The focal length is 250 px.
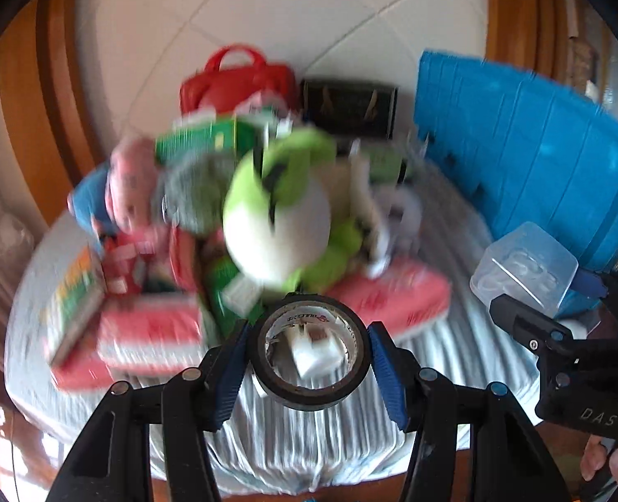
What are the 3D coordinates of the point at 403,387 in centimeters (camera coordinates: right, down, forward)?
(3.0, 4.3, 6.8)

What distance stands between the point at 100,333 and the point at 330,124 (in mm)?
730

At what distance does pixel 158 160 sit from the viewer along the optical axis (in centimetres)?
32.7

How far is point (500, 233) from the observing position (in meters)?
0.310

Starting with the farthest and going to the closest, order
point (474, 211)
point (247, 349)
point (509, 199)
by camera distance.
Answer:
point (474, 211), point (509, 199), point (247, 349)

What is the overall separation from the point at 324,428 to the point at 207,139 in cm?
36.8

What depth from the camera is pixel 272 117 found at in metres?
0.323

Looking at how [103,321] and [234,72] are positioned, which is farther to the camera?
[234,72]

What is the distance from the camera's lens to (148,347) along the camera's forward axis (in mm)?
188

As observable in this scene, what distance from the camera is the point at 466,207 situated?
1.337 ft

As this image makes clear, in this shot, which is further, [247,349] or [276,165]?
[276,165]

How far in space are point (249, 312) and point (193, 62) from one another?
2.722 feet

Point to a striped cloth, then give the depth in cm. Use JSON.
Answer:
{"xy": [308, 434], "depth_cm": 18.9}

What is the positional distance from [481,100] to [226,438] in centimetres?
55.3

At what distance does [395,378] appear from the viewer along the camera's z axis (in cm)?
7.4

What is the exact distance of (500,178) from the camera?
28.1 centimetres

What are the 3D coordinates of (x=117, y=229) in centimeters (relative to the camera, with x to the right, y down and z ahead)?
(-25.1, -3.0, 26.4)

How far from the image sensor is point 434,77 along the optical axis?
39.7cm
